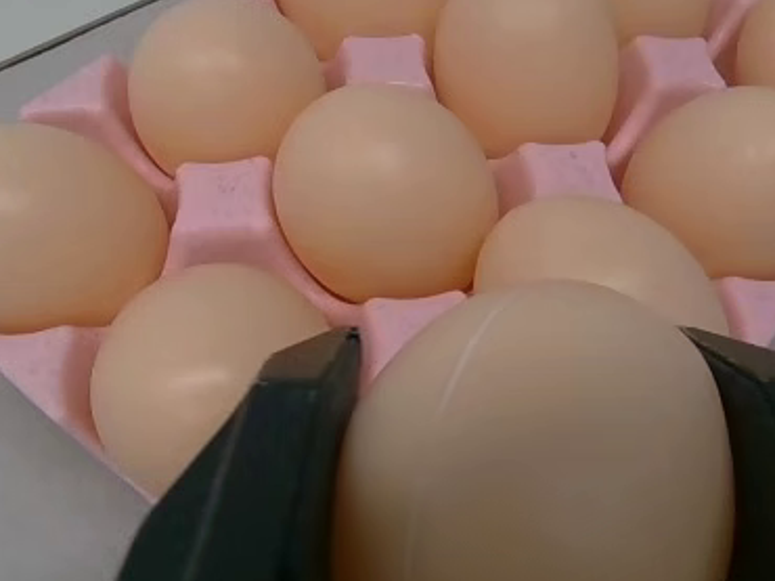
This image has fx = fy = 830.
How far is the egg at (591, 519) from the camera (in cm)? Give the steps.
Physical size ~ 3.8 cm
Edges: (336, 519), (732, 519)
Size in pixels = 732 - 336 = 396 px
Depth = focal length * physical size / size in pixels = 830 * 3.8 / 396 = 8.0 cm
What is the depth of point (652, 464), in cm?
7.6
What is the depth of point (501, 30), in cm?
16.6
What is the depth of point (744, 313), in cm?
14.8
